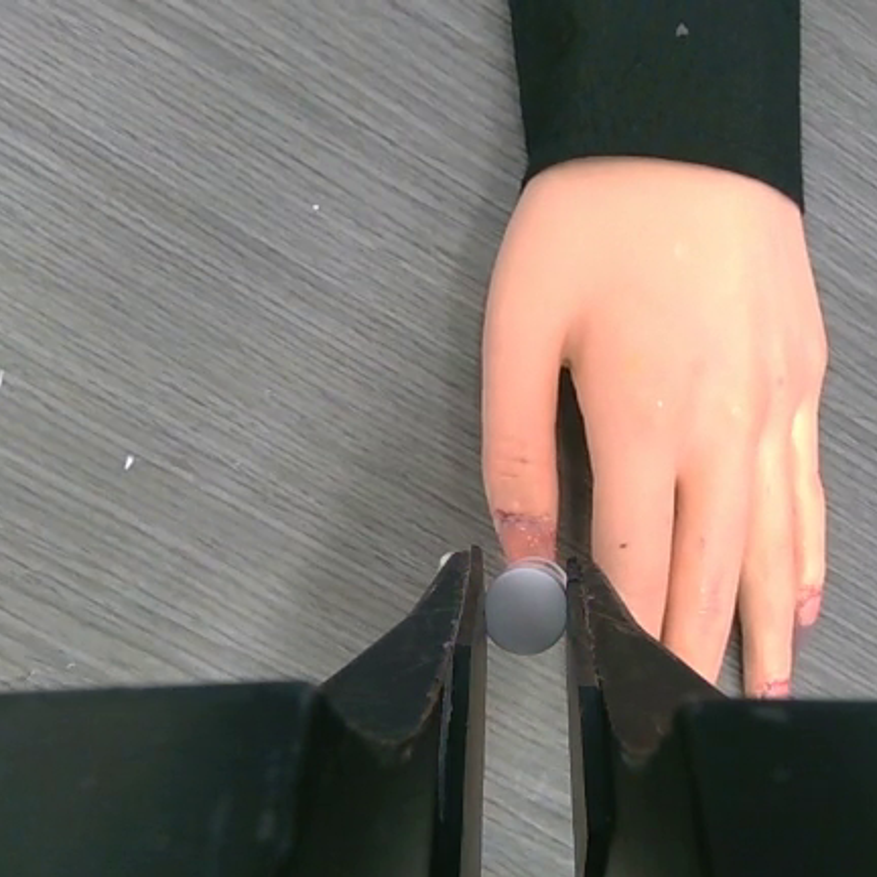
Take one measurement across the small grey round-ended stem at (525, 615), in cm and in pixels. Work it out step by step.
True size ≈ 1.6 cm
Edge pixels: (525, 563), (525, 654)
Size in the image = 654 - 563 = 91 px
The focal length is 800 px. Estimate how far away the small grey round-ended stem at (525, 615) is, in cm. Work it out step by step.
Depth = focal length · true size / size in the image = 800 · 1.6 / 91 = 14.1 cm
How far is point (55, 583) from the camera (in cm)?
18.5
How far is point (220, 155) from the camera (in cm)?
19.6
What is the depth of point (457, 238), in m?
0.206
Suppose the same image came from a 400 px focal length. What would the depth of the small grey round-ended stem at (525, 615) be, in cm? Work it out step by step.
Depth = focal length · true size / size in the image = 400 · 1.6 / 91 = 7.0 cm
